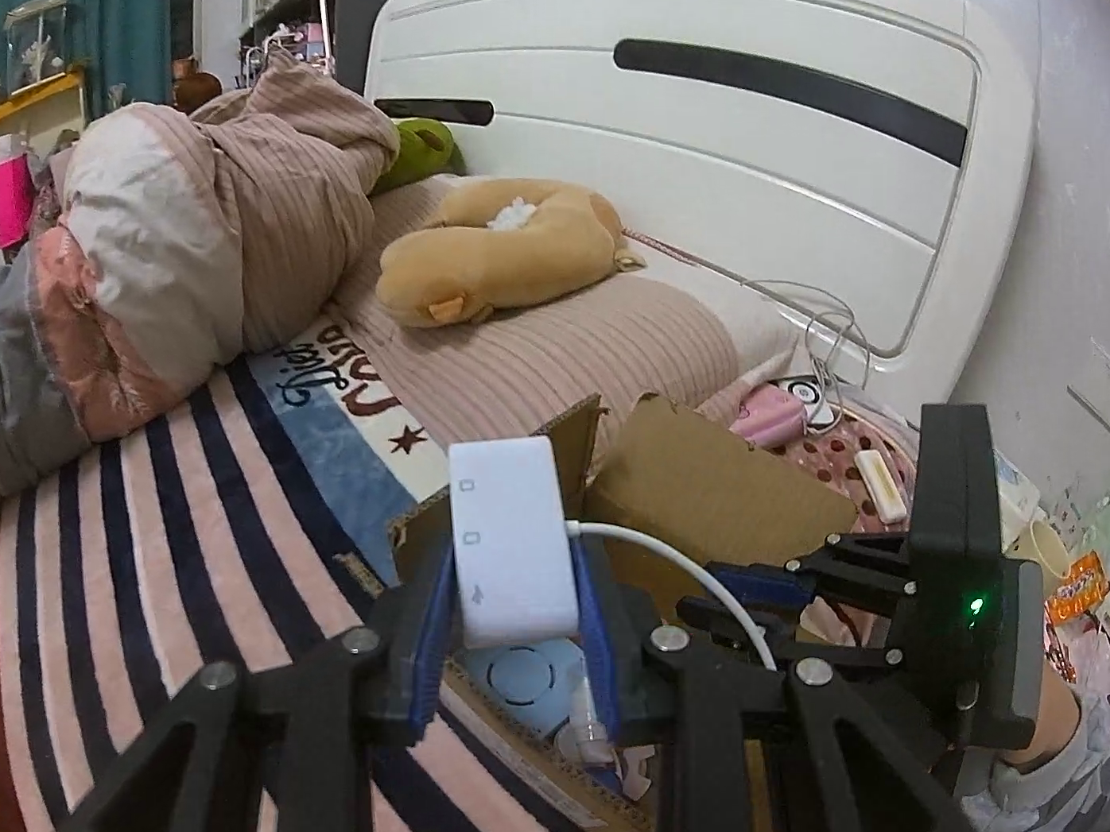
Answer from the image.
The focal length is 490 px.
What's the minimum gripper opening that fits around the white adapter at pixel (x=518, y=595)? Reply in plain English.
Close to 27 millimeters.
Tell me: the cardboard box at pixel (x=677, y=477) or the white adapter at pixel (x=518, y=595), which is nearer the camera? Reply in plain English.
Closer: the white adapter
